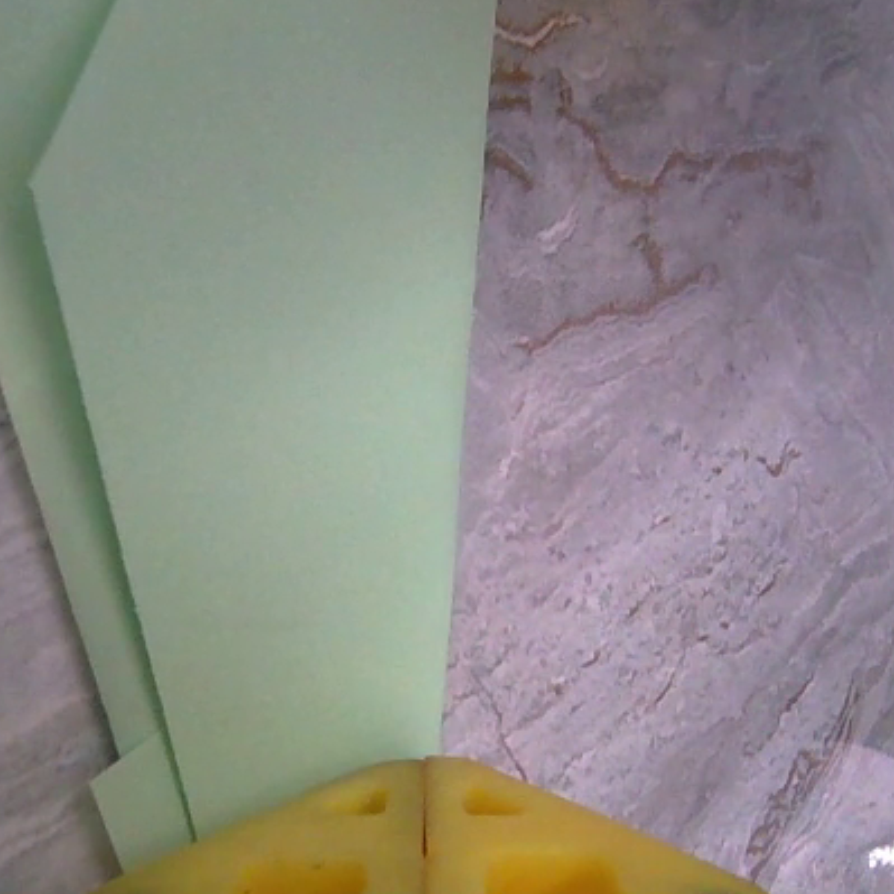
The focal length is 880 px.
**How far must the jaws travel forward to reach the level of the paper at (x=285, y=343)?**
The paper at (x=285, y=343) is 0.007 metres ahead.

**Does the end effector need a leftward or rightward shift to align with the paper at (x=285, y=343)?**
Left, I think.

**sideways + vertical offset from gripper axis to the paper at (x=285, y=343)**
Go 0.012 metres left and 0.049 metres up.

